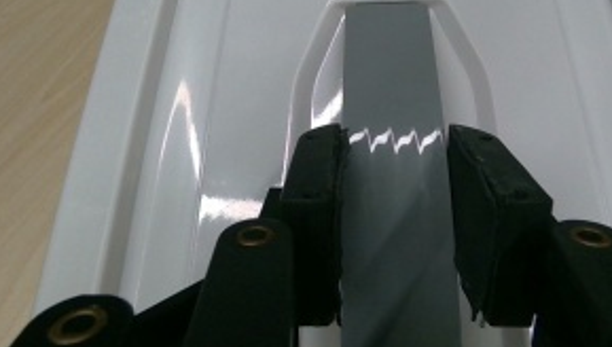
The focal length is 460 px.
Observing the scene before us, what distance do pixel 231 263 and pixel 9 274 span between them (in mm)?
255

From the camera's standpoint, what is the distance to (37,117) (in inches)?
11.72

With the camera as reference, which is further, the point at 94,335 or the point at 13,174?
the point at 13,174

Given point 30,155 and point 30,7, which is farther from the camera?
point 30,7

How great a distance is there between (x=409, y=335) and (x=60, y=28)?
0.32 m

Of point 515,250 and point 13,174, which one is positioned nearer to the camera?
point 515,250

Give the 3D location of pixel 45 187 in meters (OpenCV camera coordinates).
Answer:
(-0.148, 0.007, 0.282)

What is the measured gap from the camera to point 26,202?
281 millimetres

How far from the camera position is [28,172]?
28.7cm

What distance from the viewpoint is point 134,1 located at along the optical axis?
0.13 meters

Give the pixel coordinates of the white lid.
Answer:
(170, 100)

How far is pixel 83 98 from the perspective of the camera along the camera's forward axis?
0.30 m

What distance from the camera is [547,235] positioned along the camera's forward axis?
0.227 ft

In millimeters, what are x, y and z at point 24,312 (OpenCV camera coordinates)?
(-146, 72, 261)

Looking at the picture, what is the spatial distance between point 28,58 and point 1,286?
14.4 cm

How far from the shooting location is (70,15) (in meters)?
0.32

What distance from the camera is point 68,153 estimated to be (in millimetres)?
287

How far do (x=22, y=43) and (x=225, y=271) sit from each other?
323 mm
